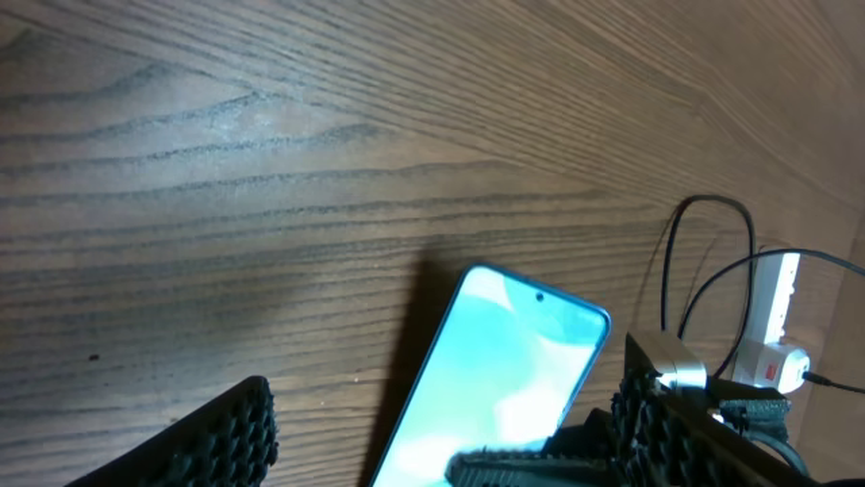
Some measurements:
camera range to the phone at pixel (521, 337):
20.9 cm
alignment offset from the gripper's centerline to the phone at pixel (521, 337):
right by 4.2 cm, down by 6.0 cm
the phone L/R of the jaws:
right
